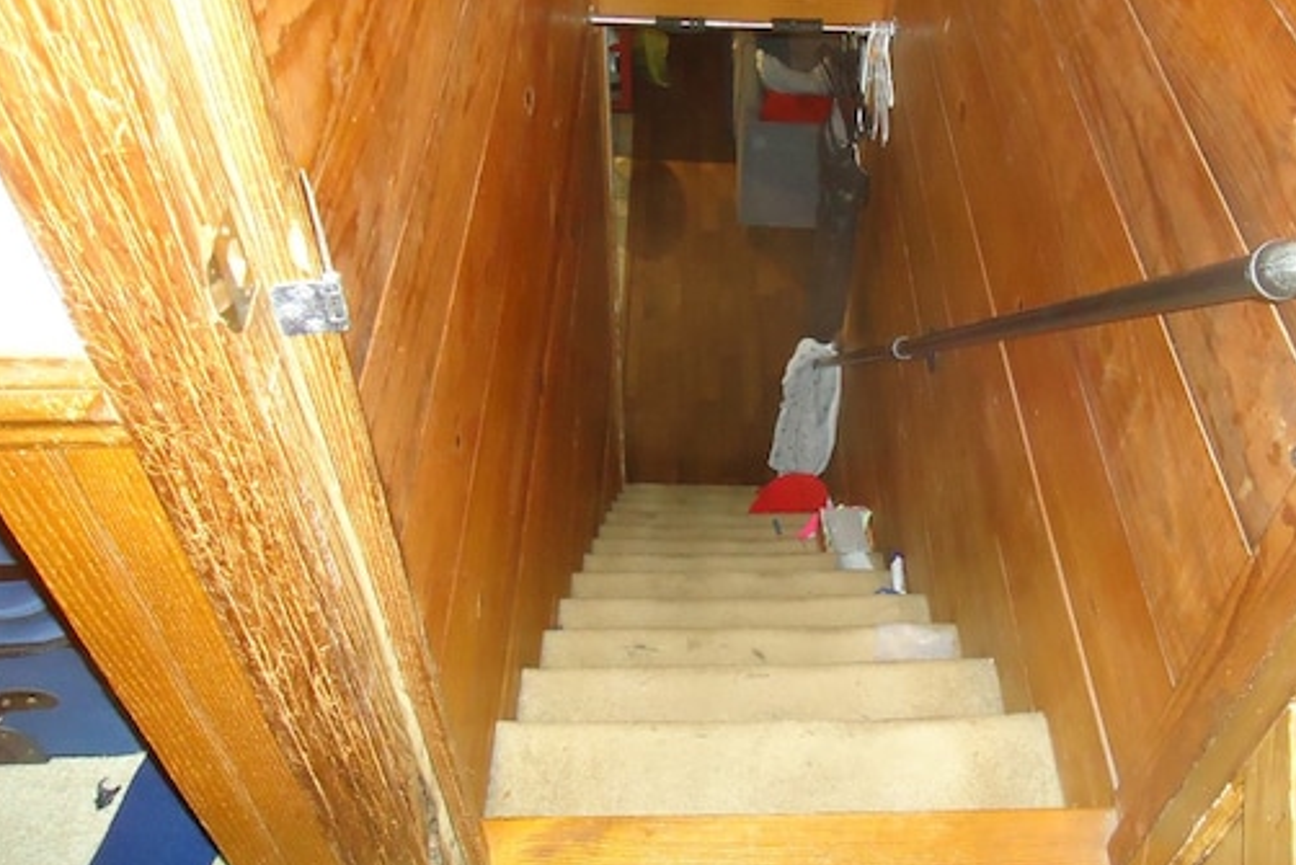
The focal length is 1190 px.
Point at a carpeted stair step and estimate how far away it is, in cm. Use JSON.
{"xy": [770, 768], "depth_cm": 155.3}
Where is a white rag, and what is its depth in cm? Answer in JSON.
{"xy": [806, 411], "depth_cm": 393.6}
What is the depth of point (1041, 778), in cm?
158.6
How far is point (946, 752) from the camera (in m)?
1.58
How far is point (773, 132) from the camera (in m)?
4.88
